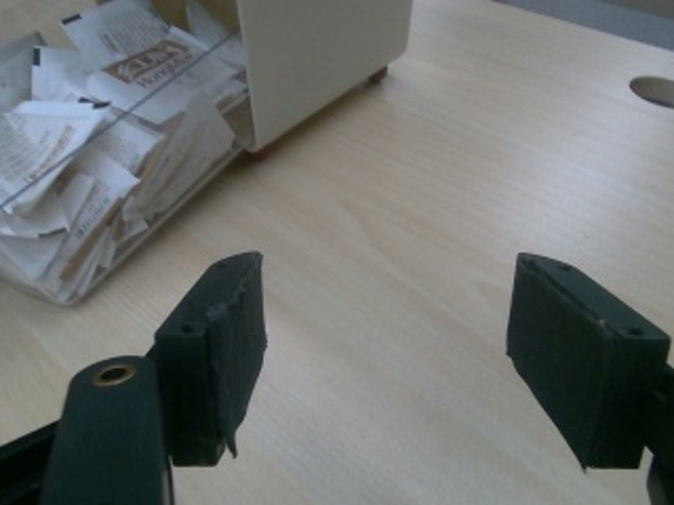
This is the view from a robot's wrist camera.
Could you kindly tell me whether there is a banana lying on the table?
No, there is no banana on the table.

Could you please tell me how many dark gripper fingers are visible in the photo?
Two

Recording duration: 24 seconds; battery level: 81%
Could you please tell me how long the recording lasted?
The recording lasted 24 seconds.

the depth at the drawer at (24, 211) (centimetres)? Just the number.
17.7

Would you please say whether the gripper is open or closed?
Open

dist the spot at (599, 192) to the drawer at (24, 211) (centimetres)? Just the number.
28.3

